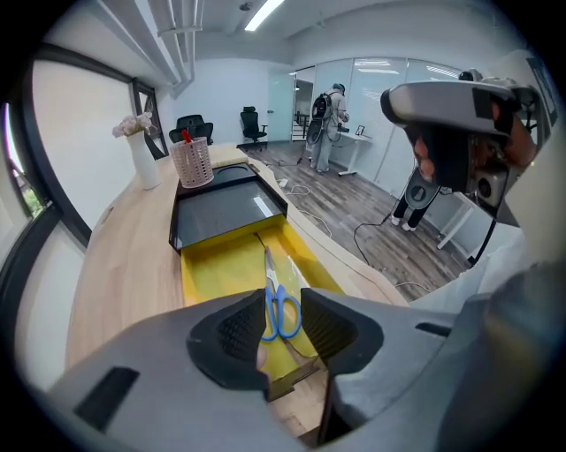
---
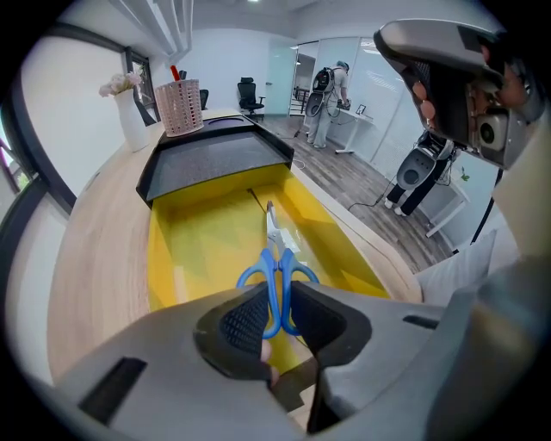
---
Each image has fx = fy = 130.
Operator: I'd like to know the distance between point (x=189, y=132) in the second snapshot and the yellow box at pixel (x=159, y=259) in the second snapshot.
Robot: 23.5 cm.
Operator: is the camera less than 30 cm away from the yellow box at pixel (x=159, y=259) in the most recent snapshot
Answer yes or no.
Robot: Yes.
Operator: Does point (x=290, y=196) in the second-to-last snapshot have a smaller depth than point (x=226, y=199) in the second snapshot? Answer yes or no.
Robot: No.
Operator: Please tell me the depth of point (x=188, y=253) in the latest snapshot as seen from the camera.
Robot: 14.2 cm.
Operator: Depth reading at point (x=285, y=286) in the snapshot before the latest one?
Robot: 20.7 cm.
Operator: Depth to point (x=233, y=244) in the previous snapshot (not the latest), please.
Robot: 25.5 cm.
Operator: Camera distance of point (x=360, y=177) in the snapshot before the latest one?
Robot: 248.2 cm.
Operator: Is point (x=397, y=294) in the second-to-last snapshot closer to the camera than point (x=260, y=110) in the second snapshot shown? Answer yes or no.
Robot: Yes.
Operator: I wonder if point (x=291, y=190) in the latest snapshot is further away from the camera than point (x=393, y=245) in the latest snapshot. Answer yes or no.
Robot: No.
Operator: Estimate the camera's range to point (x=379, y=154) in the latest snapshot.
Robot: 190.9 cm.
